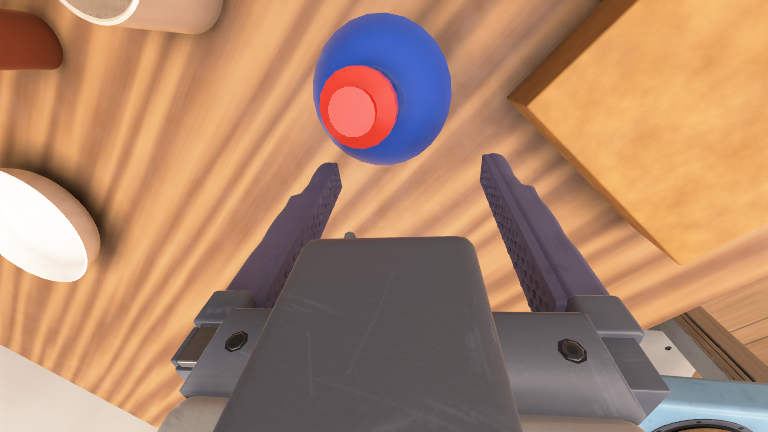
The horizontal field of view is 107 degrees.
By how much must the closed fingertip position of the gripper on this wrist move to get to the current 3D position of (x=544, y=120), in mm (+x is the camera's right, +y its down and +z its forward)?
(105, -45, 46)

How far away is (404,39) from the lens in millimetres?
122

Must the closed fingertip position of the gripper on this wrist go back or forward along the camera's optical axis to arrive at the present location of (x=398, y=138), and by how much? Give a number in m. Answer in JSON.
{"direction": "back", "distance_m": 0.032}

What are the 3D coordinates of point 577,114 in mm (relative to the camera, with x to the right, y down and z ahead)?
(140, -73, 207)

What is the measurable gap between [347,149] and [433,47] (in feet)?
0.20

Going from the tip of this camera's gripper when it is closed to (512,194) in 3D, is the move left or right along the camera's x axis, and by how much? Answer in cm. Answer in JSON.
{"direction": "right", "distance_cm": 3.9}

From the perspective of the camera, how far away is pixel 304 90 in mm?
297

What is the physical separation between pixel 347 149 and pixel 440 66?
2.35 inches

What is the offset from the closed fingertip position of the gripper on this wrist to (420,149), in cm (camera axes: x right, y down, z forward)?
(0.5, -0.9, -1.7)

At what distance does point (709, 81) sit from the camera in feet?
0.61

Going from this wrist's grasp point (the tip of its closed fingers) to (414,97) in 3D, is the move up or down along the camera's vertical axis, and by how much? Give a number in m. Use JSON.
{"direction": "up", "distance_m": 0.025}

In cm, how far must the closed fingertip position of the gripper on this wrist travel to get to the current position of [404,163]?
15.3

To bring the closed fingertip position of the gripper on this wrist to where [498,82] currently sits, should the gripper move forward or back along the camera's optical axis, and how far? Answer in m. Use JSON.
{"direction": "forward", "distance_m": 0.100}

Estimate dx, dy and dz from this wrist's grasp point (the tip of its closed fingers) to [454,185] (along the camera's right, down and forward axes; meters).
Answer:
(0.064, -0.008, 0.152)

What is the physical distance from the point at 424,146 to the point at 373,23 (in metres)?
0.06

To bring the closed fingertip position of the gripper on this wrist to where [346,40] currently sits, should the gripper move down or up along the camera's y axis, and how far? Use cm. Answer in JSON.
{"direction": "up", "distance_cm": 5.1}

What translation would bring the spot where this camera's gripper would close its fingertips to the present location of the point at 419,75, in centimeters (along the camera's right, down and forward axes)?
(0.1, -3.4, -4.4)

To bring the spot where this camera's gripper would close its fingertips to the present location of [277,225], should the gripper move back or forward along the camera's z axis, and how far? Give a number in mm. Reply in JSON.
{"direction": "back", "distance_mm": 50}

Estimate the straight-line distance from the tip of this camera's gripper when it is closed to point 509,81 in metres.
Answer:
0.17

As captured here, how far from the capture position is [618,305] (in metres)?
0.07
